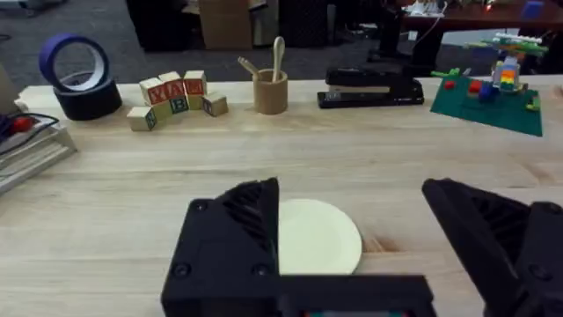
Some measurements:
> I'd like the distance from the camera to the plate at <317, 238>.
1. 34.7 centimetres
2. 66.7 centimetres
1
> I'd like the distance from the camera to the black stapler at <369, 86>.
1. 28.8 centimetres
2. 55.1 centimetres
2
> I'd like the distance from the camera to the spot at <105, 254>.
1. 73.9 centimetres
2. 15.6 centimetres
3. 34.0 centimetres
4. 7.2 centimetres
3
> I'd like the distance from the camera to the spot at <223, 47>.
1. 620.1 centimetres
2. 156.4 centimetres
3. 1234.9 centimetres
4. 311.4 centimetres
4
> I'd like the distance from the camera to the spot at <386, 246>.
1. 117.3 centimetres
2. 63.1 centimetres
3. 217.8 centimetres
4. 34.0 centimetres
4
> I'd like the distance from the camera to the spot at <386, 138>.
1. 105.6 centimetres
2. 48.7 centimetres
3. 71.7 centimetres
2
